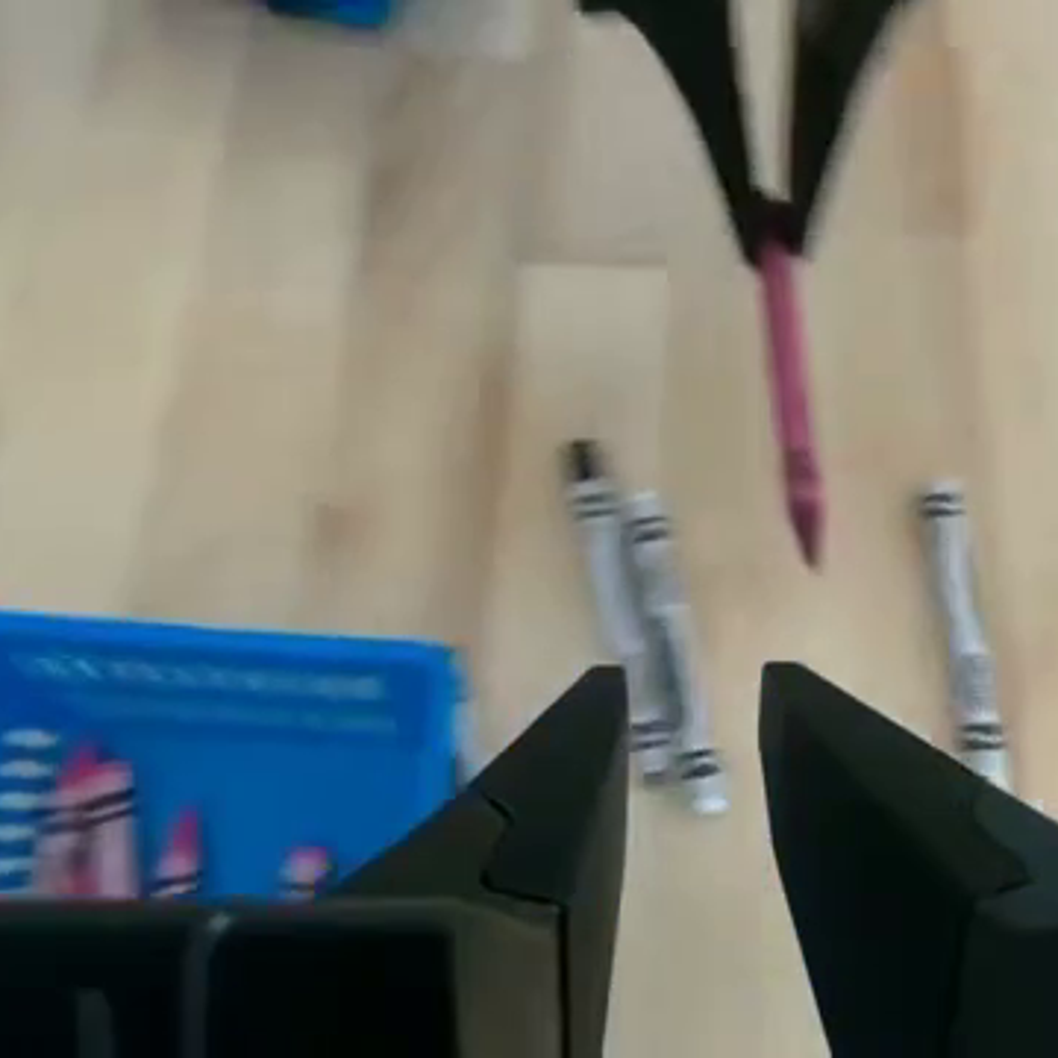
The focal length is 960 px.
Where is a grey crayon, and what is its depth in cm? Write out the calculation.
Position in the image: (650, 527)
Opposite edges: (643, 495), (707, 812)
Apparent size = sqrt((707 - 643)^2 + (812 - 495)^2) = 323 px
Physical size: about 8.2 cm
Distance = focal length * physical size / apparent size = 960 * 8.2 / 323 = 24.4 cm
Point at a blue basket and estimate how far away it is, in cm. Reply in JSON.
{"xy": [277, 733], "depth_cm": 22.7}
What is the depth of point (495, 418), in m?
0.26
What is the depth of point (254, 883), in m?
0.22
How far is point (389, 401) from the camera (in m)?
0.27
